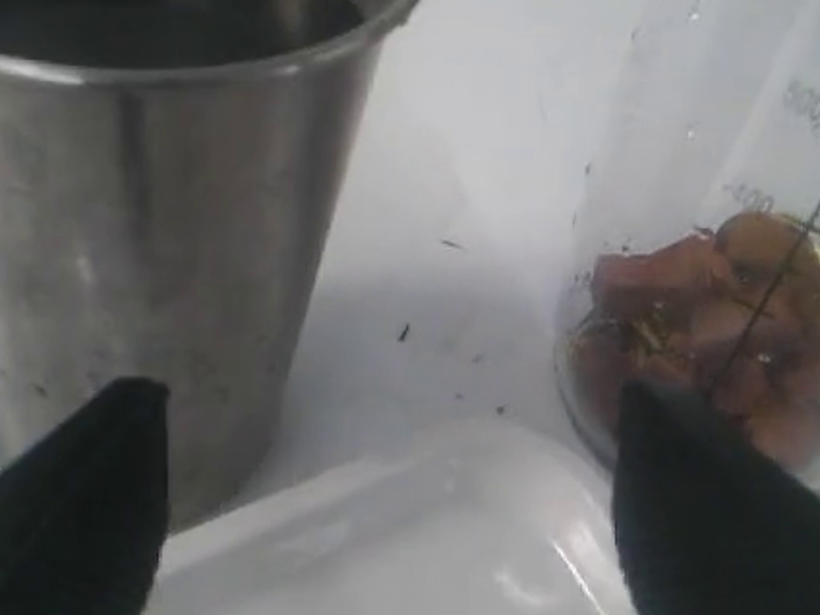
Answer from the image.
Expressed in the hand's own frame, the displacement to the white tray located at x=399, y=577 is 0.3 centimetres to the right, 7.2 centimetres down and 5.3 centimetres forward.
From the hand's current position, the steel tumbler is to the left.
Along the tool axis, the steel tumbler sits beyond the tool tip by 1.2 centimetres.
